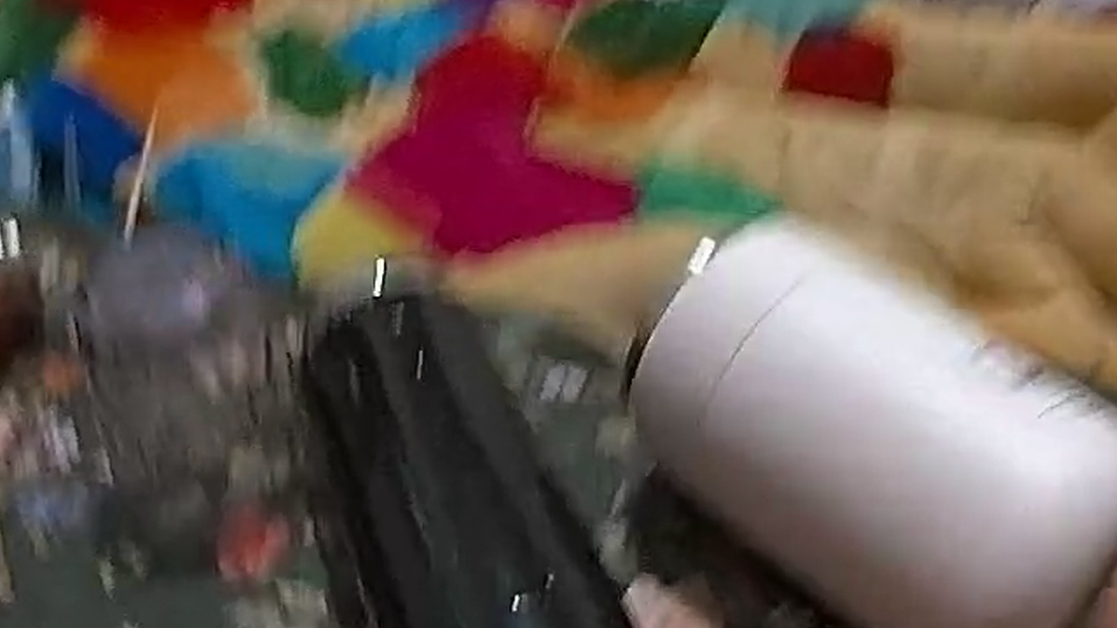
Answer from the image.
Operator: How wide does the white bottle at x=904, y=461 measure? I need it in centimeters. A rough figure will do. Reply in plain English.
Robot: The width across the white bottle at x=904, y=461 works out to 8 cm.
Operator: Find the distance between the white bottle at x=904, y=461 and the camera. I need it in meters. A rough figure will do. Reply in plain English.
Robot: The camera sees the white bottle at x=904, y=461 at a depth of 0.25 m.
